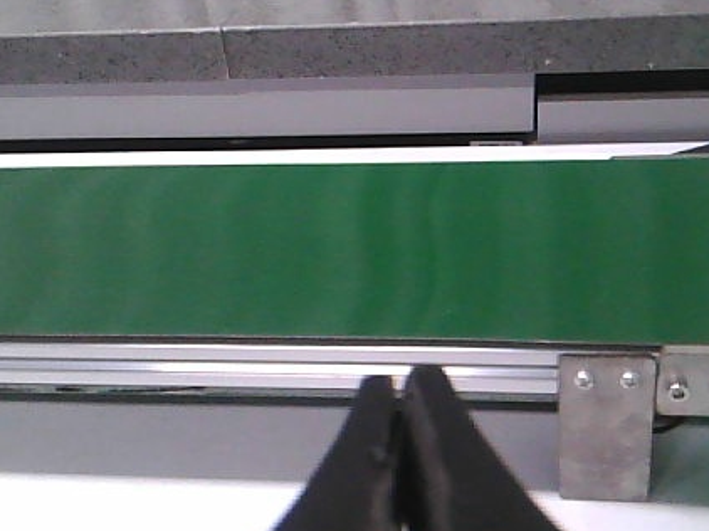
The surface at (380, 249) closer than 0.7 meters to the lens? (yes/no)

yes

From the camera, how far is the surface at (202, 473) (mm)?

359 millimeters

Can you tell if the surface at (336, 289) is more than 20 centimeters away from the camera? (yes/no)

yes

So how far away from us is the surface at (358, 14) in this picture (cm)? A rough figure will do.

58 centimeters

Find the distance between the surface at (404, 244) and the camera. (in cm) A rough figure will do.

36 centimeters

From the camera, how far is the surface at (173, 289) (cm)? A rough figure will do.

35 centimeters

